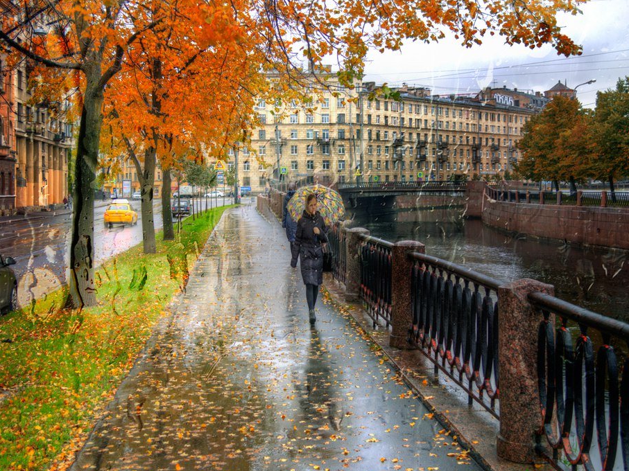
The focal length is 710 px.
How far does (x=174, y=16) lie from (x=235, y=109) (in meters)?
4.27

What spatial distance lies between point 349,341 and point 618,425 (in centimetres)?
559

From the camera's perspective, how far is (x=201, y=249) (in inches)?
974

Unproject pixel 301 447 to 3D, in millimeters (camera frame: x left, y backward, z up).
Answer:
(100, -5392, -1604)

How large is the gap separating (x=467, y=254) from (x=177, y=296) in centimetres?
2545

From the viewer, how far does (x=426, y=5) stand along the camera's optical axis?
28.5 feet

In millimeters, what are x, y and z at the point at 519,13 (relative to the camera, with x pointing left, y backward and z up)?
(-2284, -7944, 2472)

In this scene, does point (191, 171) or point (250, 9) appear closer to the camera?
point (250, 9)

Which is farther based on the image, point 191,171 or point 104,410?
point 191,171

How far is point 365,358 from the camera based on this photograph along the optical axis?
27.5ft

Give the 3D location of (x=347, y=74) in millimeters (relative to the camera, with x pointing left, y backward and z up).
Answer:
(-406, -8894, 2005)

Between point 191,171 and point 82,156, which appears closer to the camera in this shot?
point 82,156

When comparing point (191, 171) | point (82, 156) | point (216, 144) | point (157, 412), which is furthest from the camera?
point (191, 171)

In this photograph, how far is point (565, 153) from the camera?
64.6 metres

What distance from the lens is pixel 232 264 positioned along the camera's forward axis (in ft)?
64.5

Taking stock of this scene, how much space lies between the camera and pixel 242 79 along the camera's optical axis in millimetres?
16630

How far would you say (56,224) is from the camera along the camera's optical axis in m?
47.4

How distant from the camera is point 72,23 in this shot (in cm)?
1435

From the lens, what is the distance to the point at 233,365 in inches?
321

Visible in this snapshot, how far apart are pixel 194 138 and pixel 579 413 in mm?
16234

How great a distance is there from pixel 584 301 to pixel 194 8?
53.5 feet

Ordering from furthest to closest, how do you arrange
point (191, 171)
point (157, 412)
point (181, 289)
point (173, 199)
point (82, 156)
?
point (173, 199) > point (191, 171) > point (181, 289) > point (82, 156) > point (157, 412)

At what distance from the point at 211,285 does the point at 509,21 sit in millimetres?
9153
